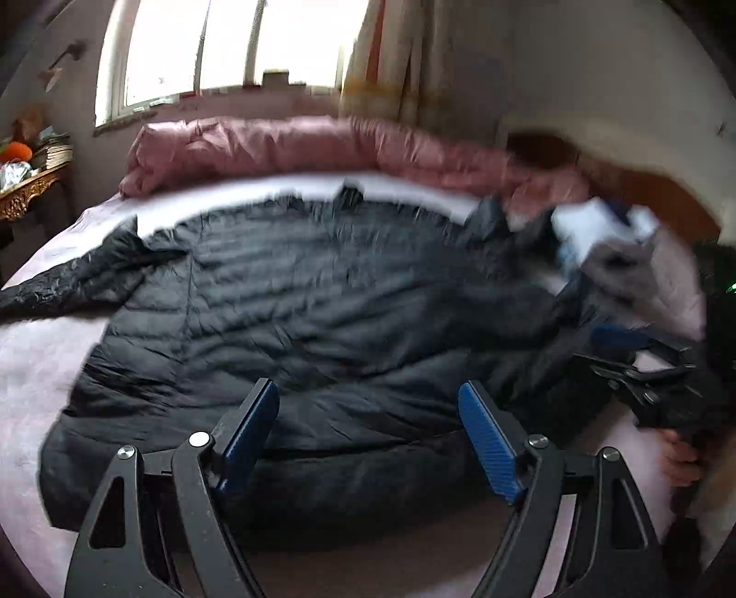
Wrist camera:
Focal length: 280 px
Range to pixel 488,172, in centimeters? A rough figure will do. ~84 cm
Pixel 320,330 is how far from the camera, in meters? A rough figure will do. ~0.22 m
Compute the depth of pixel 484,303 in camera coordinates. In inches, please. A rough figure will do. ~11 in
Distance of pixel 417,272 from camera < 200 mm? No
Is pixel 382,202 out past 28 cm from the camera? Yes
